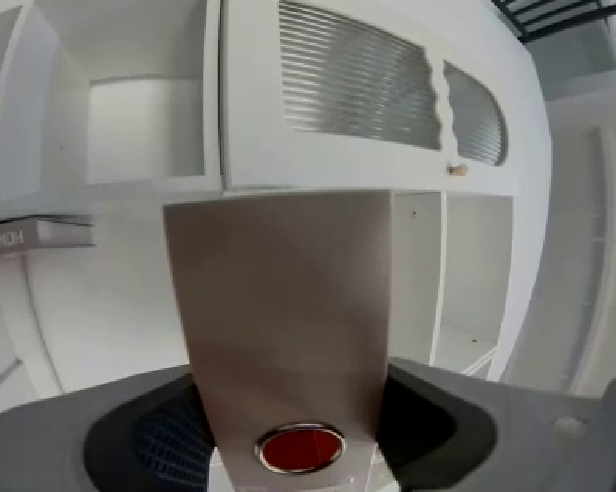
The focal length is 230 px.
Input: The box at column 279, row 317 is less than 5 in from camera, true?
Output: Yes.
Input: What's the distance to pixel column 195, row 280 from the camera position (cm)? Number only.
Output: 6
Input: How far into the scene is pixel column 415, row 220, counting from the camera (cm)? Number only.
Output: 40
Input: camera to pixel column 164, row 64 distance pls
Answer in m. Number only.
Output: 0.32
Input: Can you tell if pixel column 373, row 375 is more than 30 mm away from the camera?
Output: Yes.
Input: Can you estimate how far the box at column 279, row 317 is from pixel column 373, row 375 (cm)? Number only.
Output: 4
